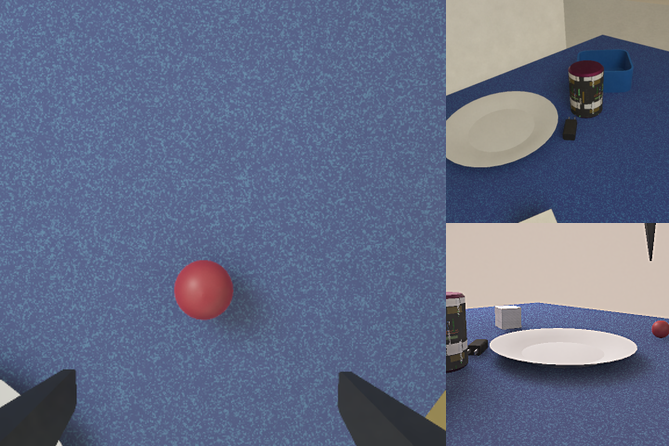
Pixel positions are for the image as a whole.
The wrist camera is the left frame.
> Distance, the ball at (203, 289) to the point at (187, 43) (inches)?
About 7.0 inches, straight-line.
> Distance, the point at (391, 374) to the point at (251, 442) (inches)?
About 4.5 inches, straight-line.
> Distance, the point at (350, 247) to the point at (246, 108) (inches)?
About 5.0 inches, straight-line.
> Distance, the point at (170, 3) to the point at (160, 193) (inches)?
About 5.5 inches, straight-line.
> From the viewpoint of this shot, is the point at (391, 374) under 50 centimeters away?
Yes
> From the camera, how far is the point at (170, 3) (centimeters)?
Looks like 26.1 centimeters.
